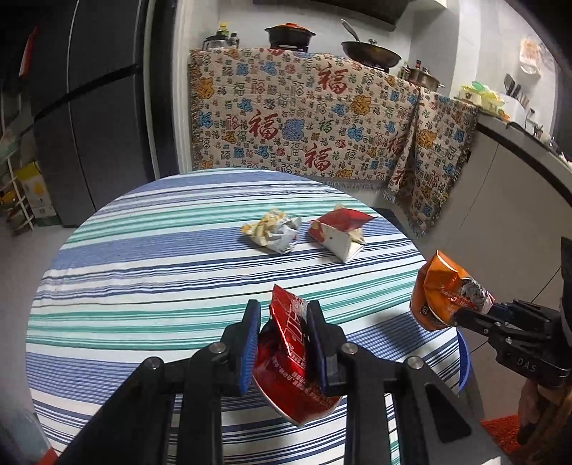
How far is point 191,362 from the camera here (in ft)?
0.21

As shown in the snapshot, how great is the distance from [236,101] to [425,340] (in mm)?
887

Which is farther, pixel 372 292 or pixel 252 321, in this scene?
pixel 372 292

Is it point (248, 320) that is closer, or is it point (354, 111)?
point (248, 320)

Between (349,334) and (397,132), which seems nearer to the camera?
(349,334)

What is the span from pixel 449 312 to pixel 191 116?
3.089 ft

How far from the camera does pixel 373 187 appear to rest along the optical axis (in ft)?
3.35

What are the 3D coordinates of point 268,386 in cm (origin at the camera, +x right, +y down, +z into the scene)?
(-0.6, 6.1, 8.0)

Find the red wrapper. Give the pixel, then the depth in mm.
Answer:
(294, 361), 81 mm

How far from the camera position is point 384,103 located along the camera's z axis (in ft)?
2.30

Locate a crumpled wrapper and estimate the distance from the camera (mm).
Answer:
(273, 230), 285 mm

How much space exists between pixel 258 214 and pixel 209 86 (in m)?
0.64

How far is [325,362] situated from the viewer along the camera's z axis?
0.227 feet

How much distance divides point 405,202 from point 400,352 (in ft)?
3.00

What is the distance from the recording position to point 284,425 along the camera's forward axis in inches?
5.84

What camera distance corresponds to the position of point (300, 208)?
39.5cm

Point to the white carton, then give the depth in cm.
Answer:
(339, 232), 28.1 cm

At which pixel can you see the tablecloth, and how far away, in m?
[143,258], 0.263 m

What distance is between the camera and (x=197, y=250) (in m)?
0.29

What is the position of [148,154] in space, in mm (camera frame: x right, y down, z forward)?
(-561, -378, 732)

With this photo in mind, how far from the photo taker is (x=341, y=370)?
0.07m
